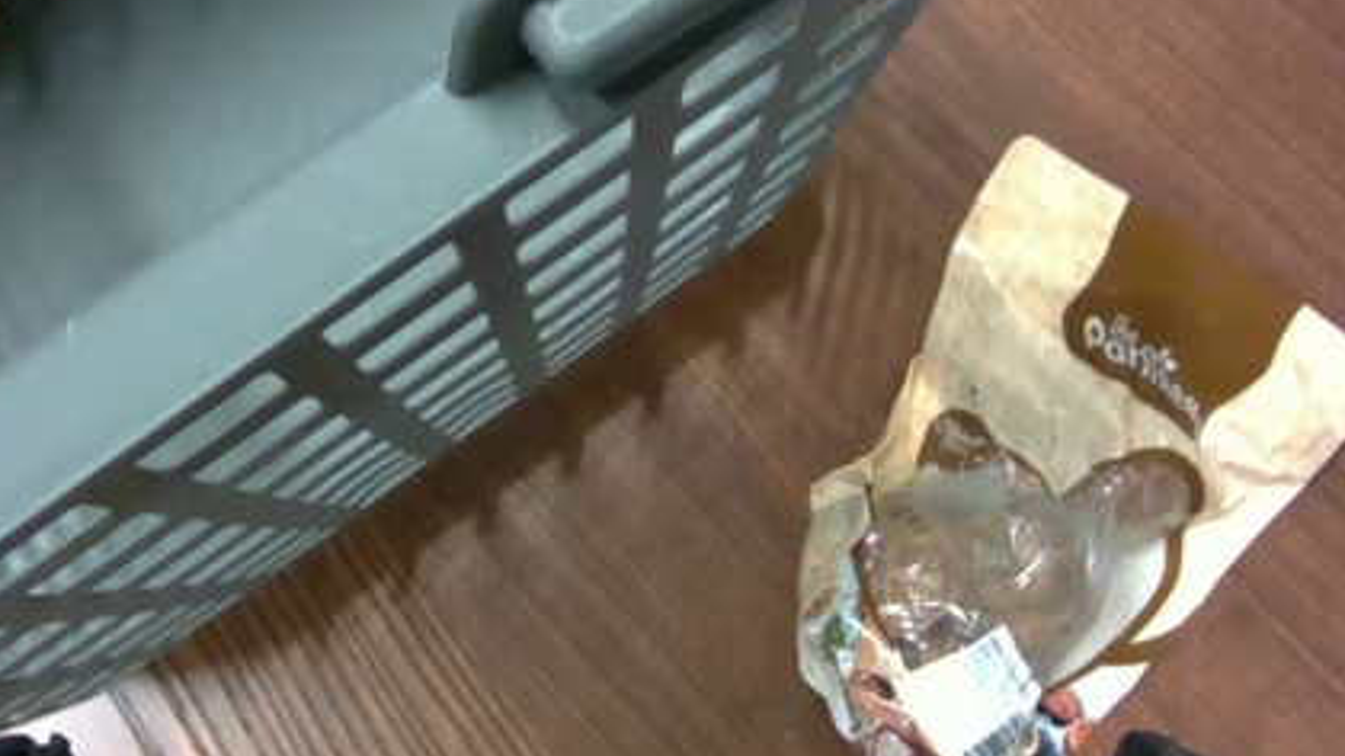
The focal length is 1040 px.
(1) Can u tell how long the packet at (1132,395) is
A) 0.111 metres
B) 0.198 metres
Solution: B)
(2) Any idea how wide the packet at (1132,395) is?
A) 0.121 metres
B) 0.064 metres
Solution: A)
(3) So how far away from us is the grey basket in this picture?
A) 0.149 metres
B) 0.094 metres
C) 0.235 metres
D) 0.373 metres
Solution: D)
